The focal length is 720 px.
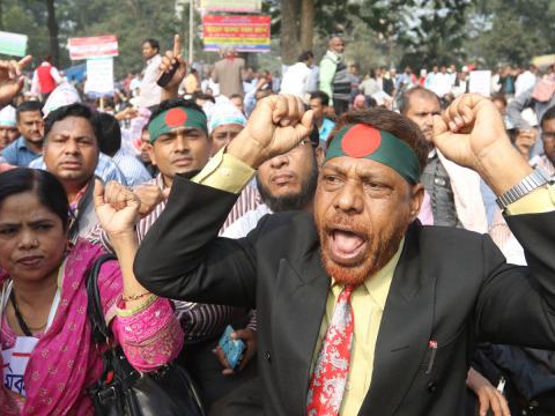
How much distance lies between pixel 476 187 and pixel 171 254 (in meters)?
3.24

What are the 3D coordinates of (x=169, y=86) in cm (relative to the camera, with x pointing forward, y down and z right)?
(561, -95, -84)

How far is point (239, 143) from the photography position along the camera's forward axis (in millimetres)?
2352

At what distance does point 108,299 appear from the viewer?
2.72m

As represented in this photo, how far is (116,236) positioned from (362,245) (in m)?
0.91

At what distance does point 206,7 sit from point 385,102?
840 centimetres

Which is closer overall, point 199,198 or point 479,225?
point 199,198

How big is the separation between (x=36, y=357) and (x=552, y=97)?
749 centimetres

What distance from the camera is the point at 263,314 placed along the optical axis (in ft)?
7.74

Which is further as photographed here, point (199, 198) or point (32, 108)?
point (32, 108)

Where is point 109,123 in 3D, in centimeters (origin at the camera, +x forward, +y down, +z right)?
(616, -72, -143)

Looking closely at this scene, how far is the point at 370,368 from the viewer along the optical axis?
217 cm

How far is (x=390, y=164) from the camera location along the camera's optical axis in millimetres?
2173

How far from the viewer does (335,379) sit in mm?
2193

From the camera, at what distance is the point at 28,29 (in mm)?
67343

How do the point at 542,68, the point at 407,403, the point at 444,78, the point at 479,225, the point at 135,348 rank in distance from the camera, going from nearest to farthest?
1. the point at 407,403
2. the point at 135,348
3. the point at 479,225
4. the point at 444,78
5. the point at 542,68

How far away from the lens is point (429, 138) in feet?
18.2

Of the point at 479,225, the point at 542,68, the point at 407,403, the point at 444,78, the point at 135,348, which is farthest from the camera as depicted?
the point at 542,68

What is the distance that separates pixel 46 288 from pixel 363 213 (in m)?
1.46

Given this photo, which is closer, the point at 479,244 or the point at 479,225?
the point at 479,244

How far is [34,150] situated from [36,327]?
3984 mm

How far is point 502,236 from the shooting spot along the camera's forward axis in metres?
4.11

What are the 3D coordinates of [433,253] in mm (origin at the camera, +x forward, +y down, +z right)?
(2272, 143, 487)
